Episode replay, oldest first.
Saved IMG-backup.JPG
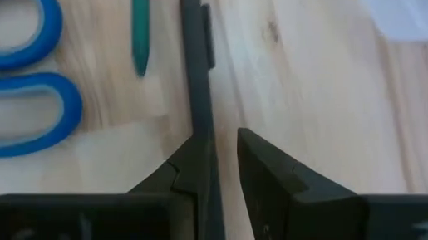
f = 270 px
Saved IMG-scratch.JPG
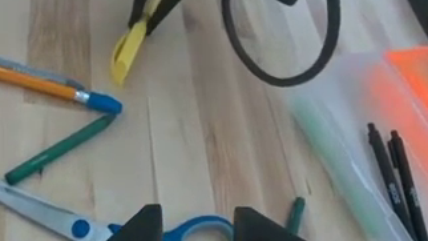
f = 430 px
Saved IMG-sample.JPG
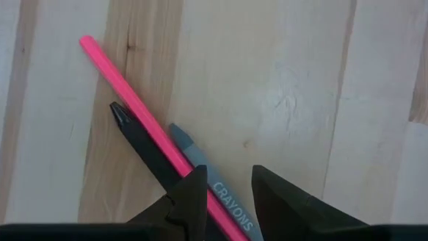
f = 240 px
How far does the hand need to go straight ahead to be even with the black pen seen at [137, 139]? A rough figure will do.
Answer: 2 centimeters
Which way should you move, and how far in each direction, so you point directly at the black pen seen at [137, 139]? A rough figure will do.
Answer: 5 centimeters left and 1 centimeter up
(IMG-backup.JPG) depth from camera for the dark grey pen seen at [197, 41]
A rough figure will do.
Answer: 12 centimeters
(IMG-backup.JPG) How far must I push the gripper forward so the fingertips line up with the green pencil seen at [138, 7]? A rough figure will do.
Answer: 3 centimeters
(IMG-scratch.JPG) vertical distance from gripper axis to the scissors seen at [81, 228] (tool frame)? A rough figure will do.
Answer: 8 centimeters down
